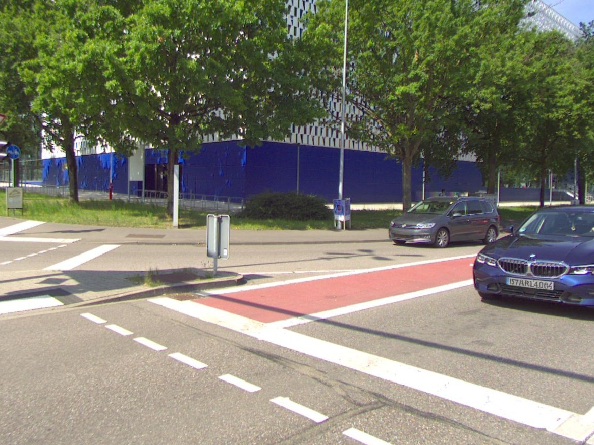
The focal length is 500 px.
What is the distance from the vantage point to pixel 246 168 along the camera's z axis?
37134 mm

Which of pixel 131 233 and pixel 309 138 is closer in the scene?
pixel 131 233

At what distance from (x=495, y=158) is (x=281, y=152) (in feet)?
48.9

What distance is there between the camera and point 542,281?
7237mm

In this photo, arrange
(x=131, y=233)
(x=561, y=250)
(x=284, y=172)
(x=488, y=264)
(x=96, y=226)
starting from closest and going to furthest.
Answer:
(x=561, y=250), (x=488, y=264), (x=131, y=233), (x=96, y=226), (x=284, y=172)

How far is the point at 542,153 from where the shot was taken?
47.4 meters

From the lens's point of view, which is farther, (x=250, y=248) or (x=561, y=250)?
(x=250, y=248)

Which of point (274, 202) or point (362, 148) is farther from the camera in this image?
point (362, 148)

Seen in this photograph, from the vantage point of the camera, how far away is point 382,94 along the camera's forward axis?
85.4 feet

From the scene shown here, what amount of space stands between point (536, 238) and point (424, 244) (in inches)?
378

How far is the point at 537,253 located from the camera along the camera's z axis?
7286 millimetres

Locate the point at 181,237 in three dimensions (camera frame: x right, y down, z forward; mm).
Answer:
(-3822, 484, 16241)

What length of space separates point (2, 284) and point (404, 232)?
1278cm

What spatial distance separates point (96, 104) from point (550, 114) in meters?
25.9

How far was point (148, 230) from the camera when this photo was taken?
58.0 ft

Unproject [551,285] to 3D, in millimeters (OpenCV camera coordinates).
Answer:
(3284, 779, 7198)

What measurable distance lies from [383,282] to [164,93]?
14.9 metres

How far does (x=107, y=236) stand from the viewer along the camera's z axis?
51.8ft

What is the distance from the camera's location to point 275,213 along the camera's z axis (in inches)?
988

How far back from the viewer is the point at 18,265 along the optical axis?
9.39 m

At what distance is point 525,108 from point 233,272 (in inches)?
992

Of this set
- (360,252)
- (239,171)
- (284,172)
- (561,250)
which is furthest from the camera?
(284,172)

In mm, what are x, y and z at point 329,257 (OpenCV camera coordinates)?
(769, 831, 12683)
